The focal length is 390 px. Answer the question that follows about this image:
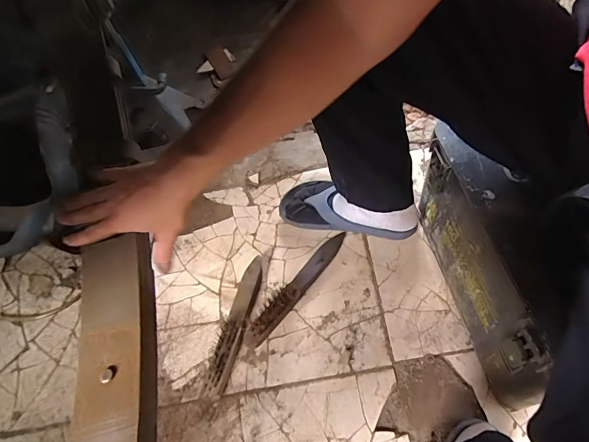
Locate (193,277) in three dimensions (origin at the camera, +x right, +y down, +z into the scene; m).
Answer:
(-0.175, 0.098, 0.705)

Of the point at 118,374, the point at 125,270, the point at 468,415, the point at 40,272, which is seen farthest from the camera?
the point at 40,272

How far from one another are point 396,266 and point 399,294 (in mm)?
50

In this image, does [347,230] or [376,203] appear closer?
[376,203]

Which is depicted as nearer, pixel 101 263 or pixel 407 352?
pixel 101 263

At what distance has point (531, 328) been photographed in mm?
379

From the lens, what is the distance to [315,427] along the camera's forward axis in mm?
557

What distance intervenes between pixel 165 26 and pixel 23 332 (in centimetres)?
77.7

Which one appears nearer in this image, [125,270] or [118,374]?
[118,374]

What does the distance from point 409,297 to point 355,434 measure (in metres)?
0.218

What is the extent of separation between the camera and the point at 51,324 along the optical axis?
26.78 inches

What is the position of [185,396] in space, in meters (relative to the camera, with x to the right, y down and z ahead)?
(-0.161, 0.263, 0.603)

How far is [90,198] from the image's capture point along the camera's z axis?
0.462 meters

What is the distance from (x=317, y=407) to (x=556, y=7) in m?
0.577

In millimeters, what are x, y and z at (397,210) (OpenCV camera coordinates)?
(162, -16, 602)

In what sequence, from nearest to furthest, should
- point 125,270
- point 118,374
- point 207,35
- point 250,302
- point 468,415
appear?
point 118,374 < point 125,270 < point 468,415 < point 250,302 < point 207,35

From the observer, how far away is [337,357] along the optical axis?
598mm

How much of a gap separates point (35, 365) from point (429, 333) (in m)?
0.614

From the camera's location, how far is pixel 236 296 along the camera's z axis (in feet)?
2.153

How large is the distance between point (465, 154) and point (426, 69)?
0.412ft

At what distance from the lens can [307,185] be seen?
2.391 ft

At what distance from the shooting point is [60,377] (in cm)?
63.7

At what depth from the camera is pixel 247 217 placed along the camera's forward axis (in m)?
0.760
